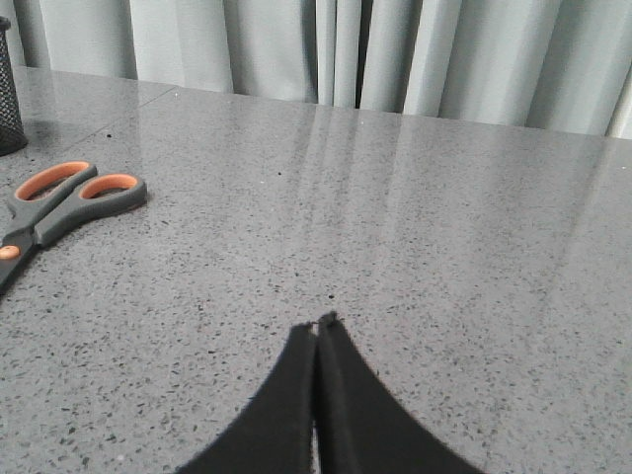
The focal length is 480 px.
- how far is the scissors at pixel [60, 197] in front of gripper along the direction its pointing
Measure in millimeters.
- 202 mm
- Is the target, the scissors at pixel [60, 197], left or right of where the fingers are?
- left
